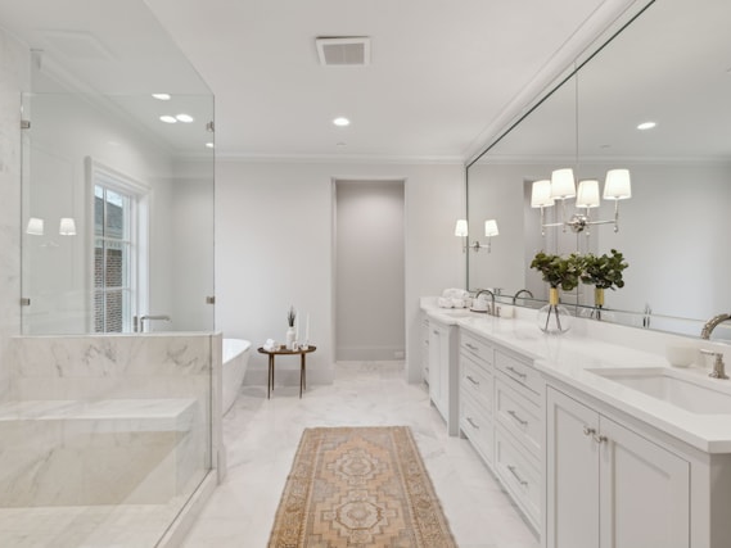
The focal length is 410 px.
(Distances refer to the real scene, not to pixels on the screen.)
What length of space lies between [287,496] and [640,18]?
2902mm

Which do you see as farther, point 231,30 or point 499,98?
point 499,98

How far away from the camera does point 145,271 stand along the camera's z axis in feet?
7.53

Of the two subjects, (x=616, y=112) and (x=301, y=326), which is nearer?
(x=616, y=112)

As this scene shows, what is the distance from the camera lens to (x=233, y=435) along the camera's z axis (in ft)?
9.88

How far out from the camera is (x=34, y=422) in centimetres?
186

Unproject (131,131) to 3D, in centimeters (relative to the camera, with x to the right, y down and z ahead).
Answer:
(-131, -80, 224)

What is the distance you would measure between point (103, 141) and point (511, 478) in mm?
2757

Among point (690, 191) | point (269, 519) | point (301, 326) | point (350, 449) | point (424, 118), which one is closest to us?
point (690, 191)

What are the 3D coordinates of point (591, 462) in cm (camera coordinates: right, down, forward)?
(68, 57, 125)

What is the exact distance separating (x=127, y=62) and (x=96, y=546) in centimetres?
248

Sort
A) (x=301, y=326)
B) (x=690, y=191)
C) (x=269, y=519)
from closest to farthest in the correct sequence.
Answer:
(x=690, y=191) → (x=269, y=519) → (x=301, y=326)

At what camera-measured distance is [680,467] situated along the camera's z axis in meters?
0.93

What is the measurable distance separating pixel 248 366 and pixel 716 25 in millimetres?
4406

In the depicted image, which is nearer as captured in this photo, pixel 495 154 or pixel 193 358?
pixel 193 358

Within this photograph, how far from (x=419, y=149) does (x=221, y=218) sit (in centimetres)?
229

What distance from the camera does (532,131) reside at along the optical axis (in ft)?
9.85

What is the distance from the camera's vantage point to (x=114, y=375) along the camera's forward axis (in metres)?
2.07

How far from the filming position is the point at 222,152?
439cm

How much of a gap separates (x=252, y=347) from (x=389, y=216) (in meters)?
2.56

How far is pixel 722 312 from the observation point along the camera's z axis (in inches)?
58.7

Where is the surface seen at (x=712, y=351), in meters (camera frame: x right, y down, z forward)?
(1.22, 0.27, 1.46)

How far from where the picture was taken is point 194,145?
8.10 ft
